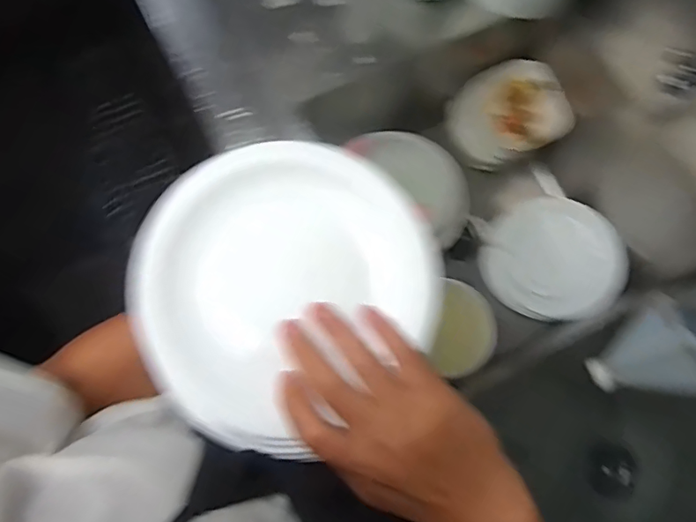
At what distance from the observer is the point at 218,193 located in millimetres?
351

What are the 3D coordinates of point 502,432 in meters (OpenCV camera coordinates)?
(0.282, 0.312, 0.953)

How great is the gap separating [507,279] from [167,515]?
33.62 inches

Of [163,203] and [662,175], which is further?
[662,175]

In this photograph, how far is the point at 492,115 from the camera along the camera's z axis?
0.990 m

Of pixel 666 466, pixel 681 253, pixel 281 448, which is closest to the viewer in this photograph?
pixel 281 448

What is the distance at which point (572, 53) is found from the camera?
0.949 metres

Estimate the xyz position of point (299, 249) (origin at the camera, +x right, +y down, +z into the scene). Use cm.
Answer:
(-3.5, -0.8, 37.0)

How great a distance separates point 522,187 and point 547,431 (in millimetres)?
523

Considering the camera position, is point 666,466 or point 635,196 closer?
point 666,466

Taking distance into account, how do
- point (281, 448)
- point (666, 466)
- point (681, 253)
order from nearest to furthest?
point (281, 448) → point (666, 466) → point (681, 253)

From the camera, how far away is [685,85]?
0.699 m

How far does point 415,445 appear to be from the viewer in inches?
12.53

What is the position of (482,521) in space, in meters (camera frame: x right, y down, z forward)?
(0.083, 0.160, 0.322)

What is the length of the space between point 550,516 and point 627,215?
56.8 centimetres

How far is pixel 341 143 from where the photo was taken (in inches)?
37.42

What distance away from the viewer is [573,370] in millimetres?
931

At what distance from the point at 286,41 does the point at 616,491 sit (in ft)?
2.967

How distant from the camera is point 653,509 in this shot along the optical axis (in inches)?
31.93

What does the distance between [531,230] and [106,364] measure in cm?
80.1

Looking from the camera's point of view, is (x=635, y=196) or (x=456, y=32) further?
(x=635, y=196)

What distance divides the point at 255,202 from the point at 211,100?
0.489m

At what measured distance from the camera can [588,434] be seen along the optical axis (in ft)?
2.942
